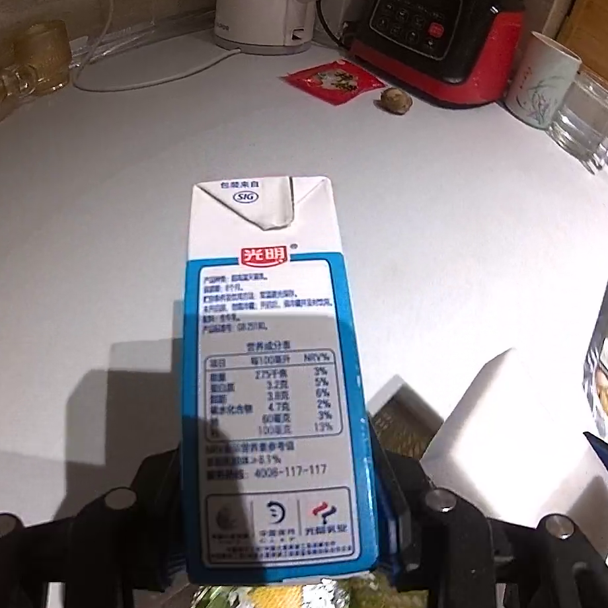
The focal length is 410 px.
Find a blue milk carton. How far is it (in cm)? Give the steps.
Position in the image: (276, 435)
Endpoints: (182, 385), (359, 374)
Span in pixels = sqrt((359 - 182)^2 + (385 - 374)^2) = 177 px
Actual span ≈ 3.7 cm
Distance = focal length * actual span / span in pixels = 410 * 3.7 / 177 = 8.6 cm
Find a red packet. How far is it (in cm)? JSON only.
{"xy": [338, 80], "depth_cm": 43.0}
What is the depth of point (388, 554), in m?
0.070
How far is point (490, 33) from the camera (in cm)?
35.0
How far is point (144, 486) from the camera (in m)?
0.079
